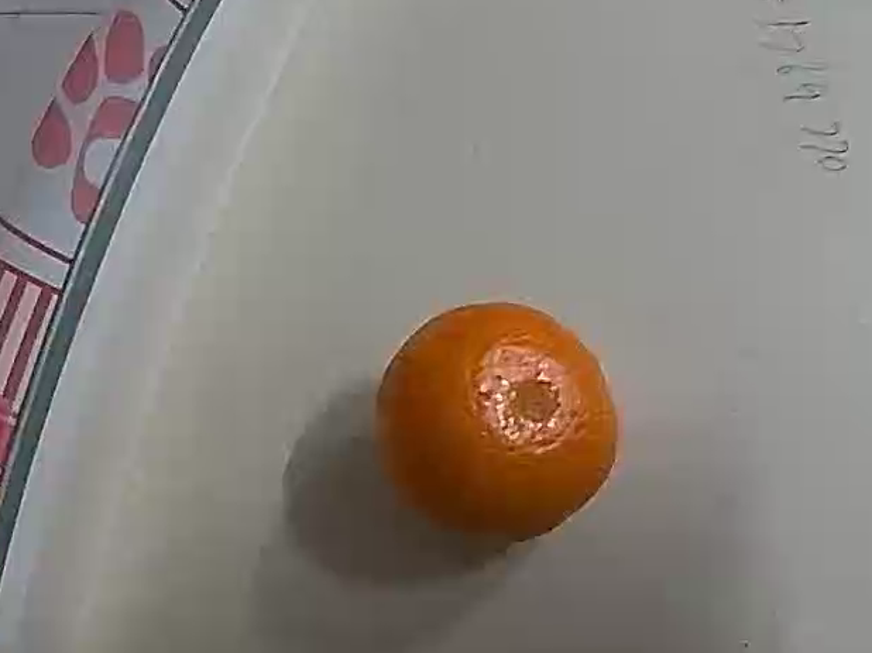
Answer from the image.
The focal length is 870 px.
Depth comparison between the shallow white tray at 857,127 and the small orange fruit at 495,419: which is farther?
Farther: the shallow white tray
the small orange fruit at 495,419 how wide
Around 3.7 centimeters across.
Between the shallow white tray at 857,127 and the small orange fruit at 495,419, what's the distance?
Best guess: 10.5 centimeters.
